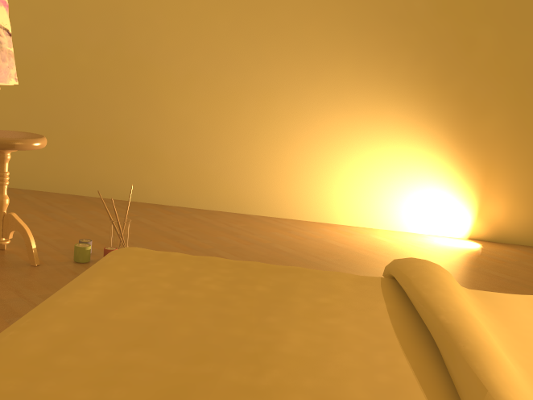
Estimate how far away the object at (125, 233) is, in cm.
343.0
